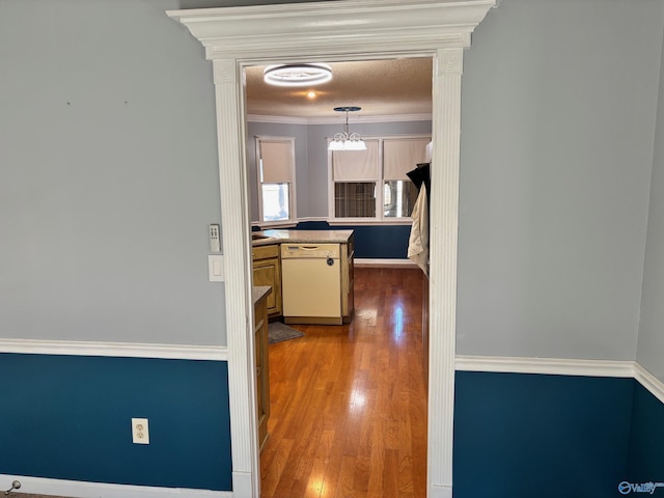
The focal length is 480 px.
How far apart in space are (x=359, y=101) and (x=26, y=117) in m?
4.84

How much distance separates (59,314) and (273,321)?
2875mm

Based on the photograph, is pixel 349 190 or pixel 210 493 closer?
pixel 210 493

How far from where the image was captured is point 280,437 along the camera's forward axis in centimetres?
289

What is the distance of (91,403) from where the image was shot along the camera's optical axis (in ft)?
7.42

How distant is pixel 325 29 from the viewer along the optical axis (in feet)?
6.02

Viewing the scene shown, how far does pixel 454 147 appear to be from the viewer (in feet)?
6.07

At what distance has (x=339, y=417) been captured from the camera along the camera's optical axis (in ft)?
10.2

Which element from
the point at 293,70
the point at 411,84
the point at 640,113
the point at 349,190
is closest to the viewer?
the point at 640,113

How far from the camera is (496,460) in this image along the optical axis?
2.03m

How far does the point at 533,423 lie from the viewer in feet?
6.53

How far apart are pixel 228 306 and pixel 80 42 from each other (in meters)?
1.26

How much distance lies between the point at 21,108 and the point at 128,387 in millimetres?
1316

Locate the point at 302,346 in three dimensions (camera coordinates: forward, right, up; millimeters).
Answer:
(4391, -268, -880)

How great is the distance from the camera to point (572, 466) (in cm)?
198

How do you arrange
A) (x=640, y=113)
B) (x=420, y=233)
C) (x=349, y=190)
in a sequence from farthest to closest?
(x=349, y=190), (x=420, y=233), (x=640, y=113)

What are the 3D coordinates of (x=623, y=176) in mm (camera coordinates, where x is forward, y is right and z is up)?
(1794, 1079, 267)

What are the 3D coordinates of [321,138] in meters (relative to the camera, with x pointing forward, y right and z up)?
(8.13, -0.18, 1.86)

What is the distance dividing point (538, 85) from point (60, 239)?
6.88ft

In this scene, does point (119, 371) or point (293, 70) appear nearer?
point (119, 371)

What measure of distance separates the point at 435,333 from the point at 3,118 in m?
2.07

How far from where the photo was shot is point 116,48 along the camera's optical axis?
6.54 ft

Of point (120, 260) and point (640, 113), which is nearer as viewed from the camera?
point (640, 113)
